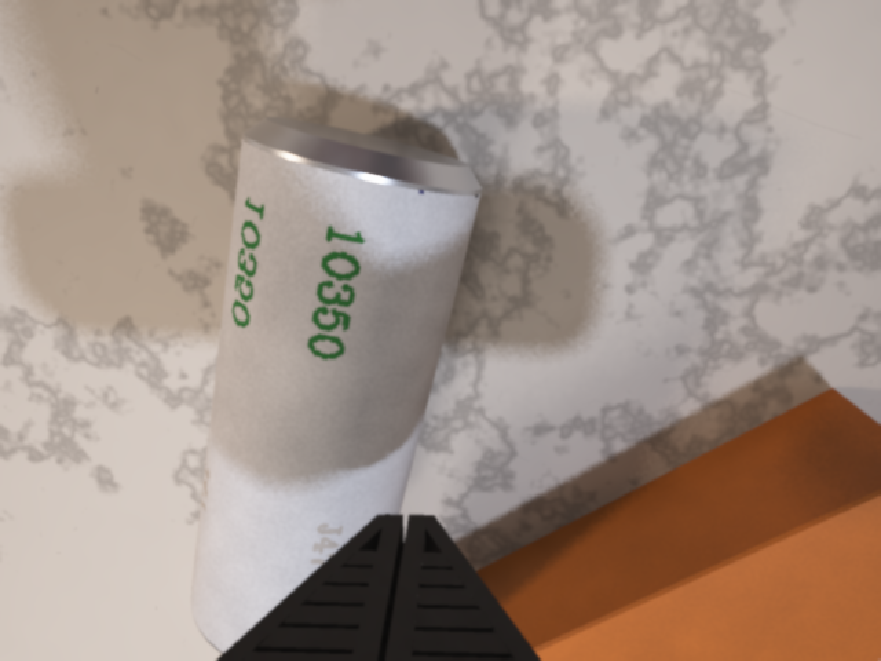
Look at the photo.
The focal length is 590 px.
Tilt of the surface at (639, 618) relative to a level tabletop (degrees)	0 deg
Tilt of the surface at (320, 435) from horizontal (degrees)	14 deg
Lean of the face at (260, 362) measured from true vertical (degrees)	69 deg
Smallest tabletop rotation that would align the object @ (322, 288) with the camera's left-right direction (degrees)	77 deg
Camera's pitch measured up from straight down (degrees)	20 deg
